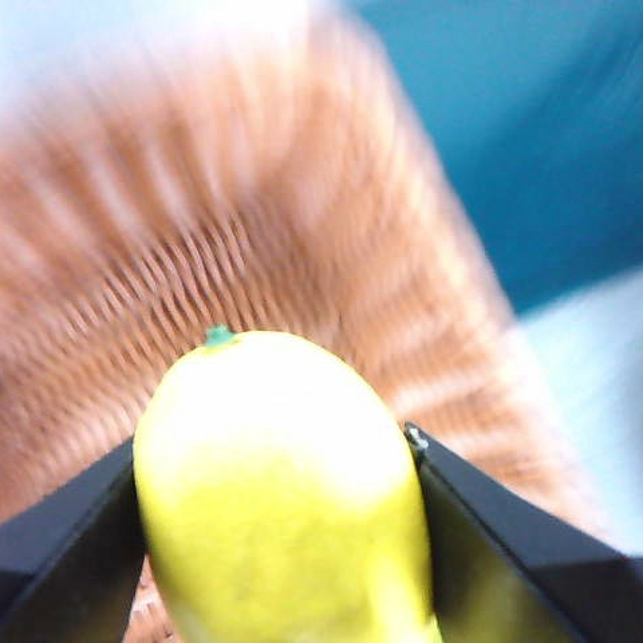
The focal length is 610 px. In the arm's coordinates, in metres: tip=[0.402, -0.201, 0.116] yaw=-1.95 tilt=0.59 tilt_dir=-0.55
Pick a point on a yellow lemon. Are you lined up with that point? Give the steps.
Yellow lemon: at (277, 485)
Going straight down, the gripper lands at: (280, 445)
Gap right in the image ≈ -0.005 m
Gap up in the image ≈ -0.007 m
Image right, in the arm's axes = (cos(yaw), sin(yaw)) = (cos(-1.95), sin(-1.95)) = (-0.370, -0.929)
Image up, in the arm's axes = (-sin(yaw), cos(yaw)) = (0.929, -0.370)
Move = gap right × image right + gap up × image up = -0.005 × (-0.370, -0.929) + (-0.007) × (0.929, -0.370) = (-0.005, 0.007) m
Goal = tip + move = (0.402, -0.201) + (-0.005, 0.007) = (0.397, -0.194) m
Distance to move = √((-0.005)² + 0.007²) = 0.009 m
Lined up (within 0.02 m)? 0.009 < 0.02, so yes
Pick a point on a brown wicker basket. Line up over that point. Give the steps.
Brown wicker basket: at (36, 261)
Going straight down, the gripper lands at: (280, 445)
Gap right in the image ≈ -0.082 m
Gap up in the image ≈ 0.071 m
Image right, in the arm's axes = (cos(yaw), sin(yaw)) = (cos(-1.95), sin(-1.95)) = (-0.370, -0.929)
Image up, in the arm's axes = (-sin(yaw), cos(yaw)) = (0.929, -0.370)
Move = gap right × image right + gap up × image up = -0.082 × (-0.370, -0.929) + 0.071 × (0.929, -0.370) = (0.096, 0.050) m
Goal = tip + move = (0.402, -0.201) + (0.096, 0.050) = (0.498, -0.151) m
Distance to move = √(0.096² + 0.050²) = 0.108 m
Already lined up (within 0.02 m)? 0.108 ≥ 0.02, so no
